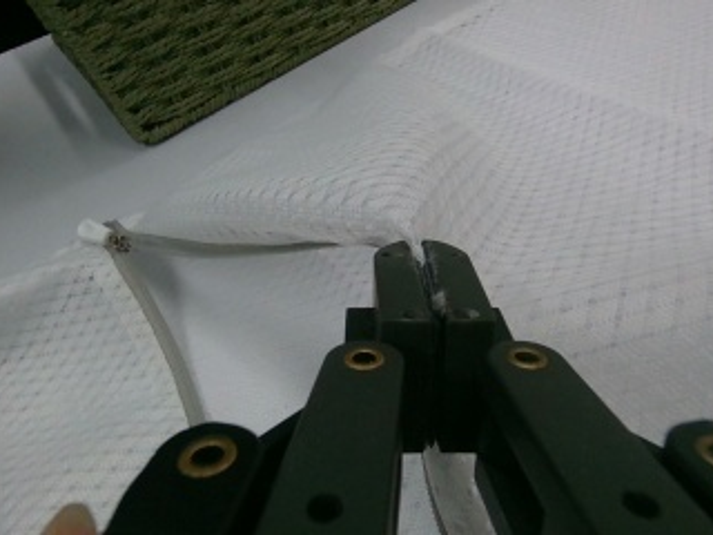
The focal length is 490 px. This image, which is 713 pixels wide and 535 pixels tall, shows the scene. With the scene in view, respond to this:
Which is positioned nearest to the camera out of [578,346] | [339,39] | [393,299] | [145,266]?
[393,299]

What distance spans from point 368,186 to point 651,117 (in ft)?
0.515

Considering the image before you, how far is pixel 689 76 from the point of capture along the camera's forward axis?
23.5 centimetres

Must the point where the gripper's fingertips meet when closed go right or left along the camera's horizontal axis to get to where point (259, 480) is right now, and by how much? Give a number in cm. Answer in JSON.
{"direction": "left", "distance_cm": 2.8}

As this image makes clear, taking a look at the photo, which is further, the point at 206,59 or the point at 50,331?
the point at 206,59

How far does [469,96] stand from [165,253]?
181mm

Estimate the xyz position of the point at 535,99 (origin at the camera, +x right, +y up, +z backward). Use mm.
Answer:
(97, 91, -254)

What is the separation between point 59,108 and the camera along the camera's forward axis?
37.7 cm

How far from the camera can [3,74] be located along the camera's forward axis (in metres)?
0.437

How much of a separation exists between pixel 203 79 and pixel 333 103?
0.082 meters

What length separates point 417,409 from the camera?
0.081m

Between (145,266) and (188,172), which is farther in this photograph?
(188,172)

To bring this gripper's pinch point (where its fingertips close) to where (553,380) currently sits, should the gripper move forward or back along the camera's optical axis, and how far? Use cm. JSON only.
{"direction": "back", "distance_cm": 4.6}

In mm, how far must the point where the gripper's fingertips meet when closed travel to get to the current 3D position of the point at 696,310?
111

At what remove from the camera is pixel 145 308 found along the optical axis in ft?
0.724

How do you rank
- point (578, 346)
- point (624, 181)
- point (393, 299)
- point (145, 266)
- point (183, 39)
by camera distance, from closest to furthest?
point (393, 299), point (578, 346), point (624, 181), point (145, 266), point (183, 39)

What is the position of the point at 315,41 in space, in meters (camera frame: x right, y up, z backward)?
(-0.027, 0.151, -0.325)

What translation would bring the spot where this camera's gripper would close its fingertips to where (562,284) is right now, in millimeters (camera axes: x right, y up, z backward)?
(62, 0, -67)

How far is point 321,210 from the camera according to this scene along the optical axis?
0.545 feet

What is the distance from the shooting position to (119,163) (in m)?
0.310

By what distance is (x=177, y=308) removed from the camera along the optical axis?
221mm

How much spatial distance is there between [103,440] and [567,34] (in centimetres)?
31.9

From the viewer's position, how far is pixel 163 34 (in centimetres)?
27.6

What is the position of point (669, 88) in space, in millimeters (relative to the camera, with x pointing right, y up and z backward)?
(159, 91, -234)

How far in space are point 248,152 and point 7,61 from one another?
33.0cm

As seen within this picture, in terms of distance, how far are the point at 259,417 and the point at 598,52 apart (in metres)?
0.264

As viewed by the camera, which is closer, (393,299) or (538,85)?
(393,299)
